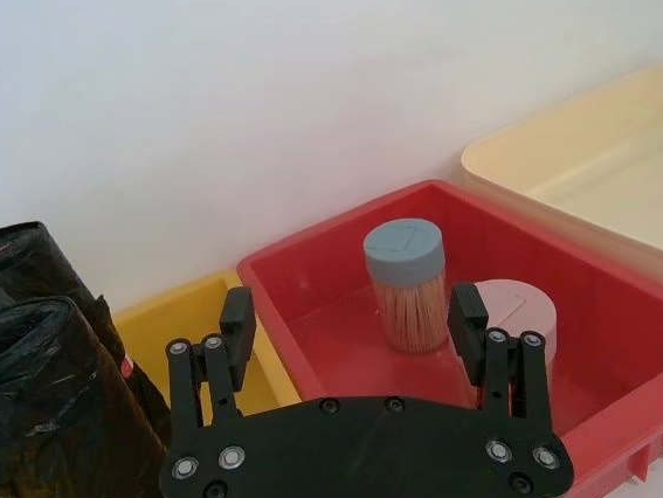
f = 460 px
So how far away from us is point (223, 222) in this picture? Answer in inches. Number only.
13.1
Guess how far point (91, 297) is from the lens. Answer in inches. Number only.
8.9
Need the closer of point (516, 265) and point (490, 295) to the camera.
point (490, 295)
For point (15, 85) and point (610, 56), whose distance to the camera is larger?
point (610, 56)
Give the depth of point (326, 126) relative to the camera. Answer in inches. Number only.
13.6
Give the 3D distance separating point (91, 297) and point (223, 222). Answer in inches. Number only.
4.7
